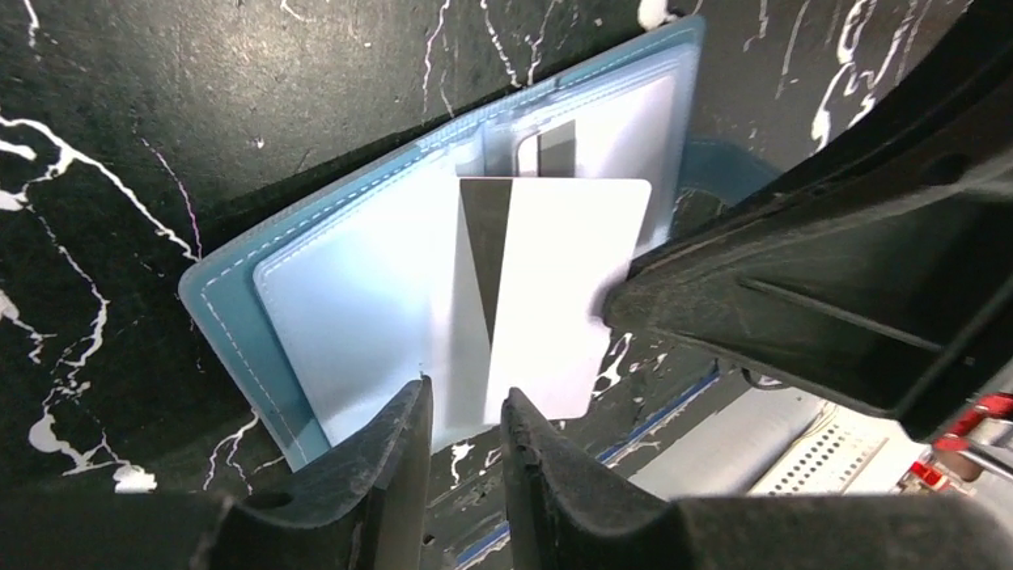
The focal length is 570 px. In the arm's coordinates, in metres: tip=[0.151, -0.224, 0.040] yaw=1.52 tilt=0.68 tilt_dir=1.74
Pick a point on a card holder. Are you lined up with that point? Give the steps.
Card holder: pixel (364, 241)
Where the gripper would land if lowered straight down: (426, 351)
Gap right in the picture ≈ -0.012 m
Gap up in the picture ≈ 0.040 m
Picture right, in the arm's axes = (cos(yaw), sin(yaw)) = (cos(1.52), sin(1.52)) = (0.051, 0.999)
Picture up, in the arm's axes = (-sin(yaw), cos(yaw)) = (-0.999, 0.051)
Move = gap right × picture right + gap up × picture up = -0.012 × (0.051, 0.999) + 0.040 × (-0.999, 0.051) = (-0.041, -0.010) m
Goal = tip + move = (0.151, -0.224) + (-0.041, -0.010) = (0.110, -0.234) m
Distance to move = √((-0.041)² + (-0.010)²) = 0.042 m
Lined up (within 0.02 m)? 0.042 ≥ 0.02, so no
